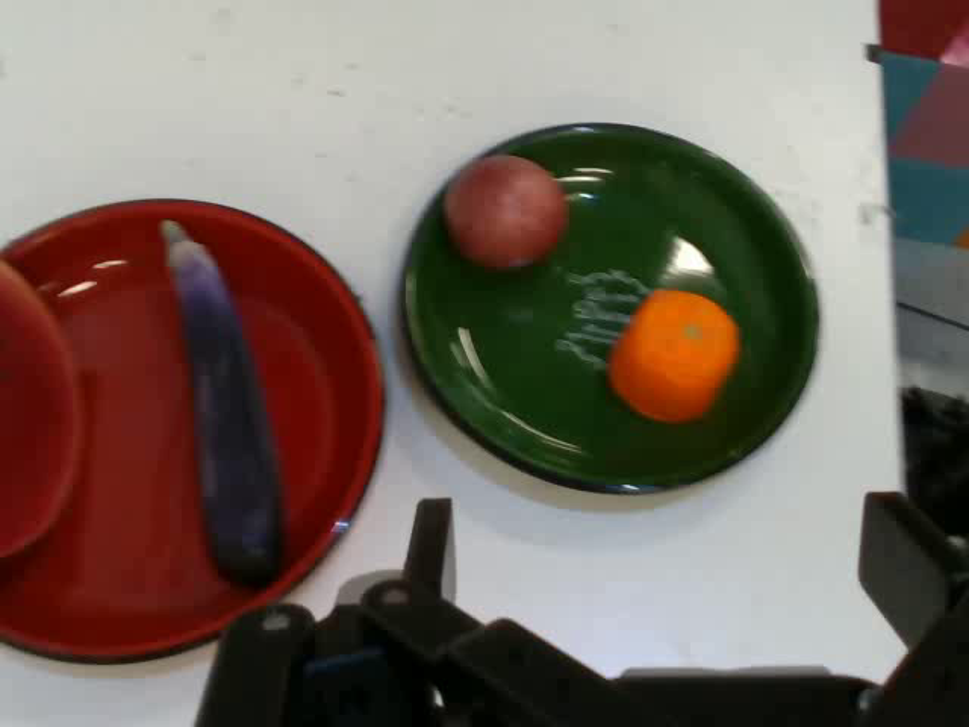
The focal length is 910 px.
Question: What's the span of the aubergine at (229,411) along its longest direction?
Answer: 17.7 cm.

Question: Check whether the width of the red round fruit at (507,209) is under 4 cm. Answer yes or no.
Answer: No.

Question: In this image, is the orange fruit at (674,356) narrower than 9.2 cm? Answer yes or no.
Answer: Yes.

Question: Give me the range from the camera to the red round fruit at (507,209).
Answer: I'd estimate 47.8 cm.

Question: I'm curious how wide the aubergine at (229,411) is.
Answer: 3.3 cm or so.

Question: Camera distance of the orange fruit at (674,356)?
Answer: The depth is 45.1 cm.

